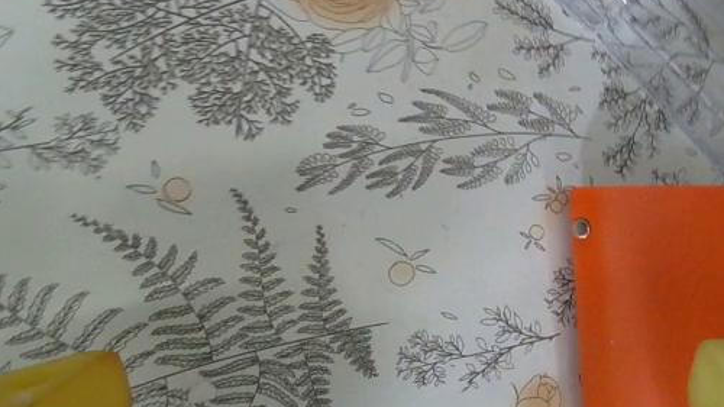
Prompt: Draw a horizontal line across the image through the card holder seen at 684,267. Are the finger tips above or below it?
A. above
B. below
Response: B

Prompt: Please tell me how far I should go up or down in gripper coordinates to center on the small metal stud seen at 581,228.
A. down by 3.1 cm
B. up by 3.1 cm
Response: A

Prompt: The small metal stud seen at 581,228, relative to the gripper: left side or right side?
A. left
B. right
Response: B

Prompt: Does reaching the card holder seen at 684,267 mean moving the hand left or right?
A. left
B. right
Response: B

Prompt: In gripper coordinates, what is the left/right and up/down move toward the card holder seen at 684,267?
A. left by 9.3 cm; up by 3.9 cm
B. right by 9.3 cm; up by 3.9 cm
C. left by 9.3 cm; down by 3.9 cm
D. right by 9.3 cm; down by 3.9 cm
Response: D

